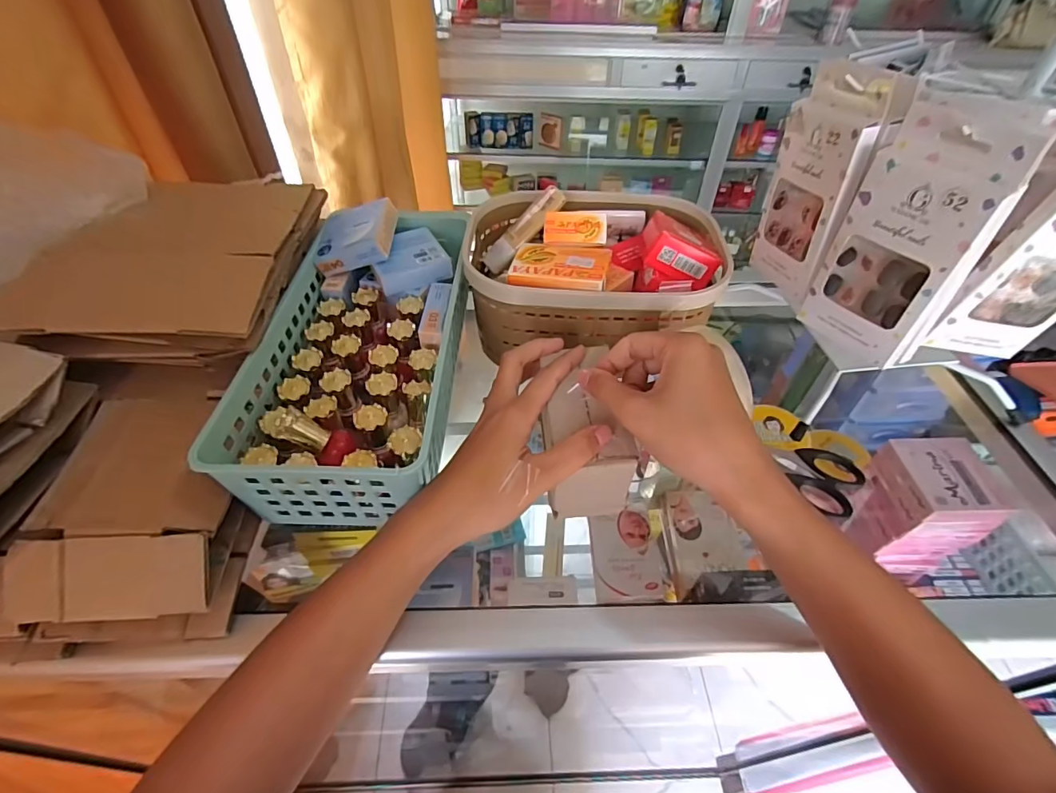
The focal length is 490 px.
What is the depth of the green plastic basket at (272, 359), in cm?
38.9
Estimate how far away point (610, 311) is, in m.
0.384
